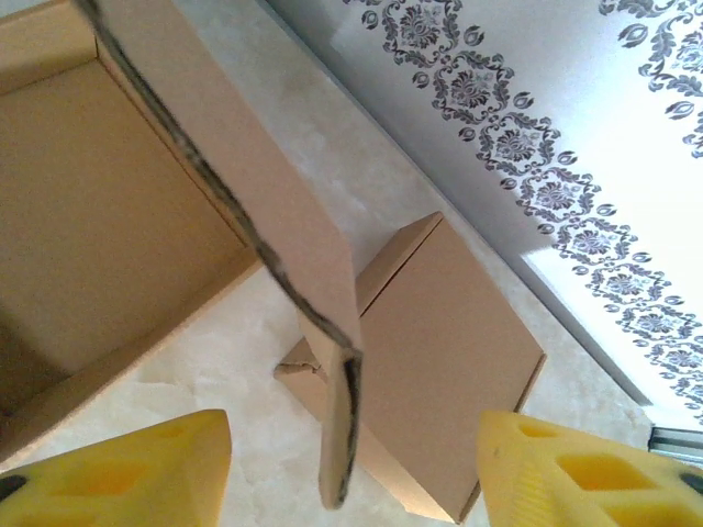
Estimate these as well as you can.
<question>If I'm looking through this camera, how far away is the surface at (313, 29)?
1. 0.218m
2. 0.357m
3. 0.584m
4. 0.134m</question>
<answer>2.</answer>
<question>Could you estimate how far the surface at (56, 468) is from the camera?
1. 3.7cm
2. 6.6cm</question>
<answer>2.</answer>
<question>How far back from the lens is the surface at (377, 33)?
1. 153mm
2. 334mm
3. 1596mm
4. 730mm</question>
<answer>2.</answer>
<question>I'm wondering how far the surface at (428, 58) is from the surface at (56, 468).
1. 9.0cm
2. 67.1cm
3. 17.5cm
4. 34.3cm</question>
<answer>4.</answer>
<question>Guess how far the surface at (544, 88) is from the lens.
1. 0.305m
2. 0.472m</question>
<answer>1.</answer>
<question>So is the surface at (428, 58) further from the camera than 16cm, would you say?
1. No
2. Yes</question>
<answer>2.</answer>
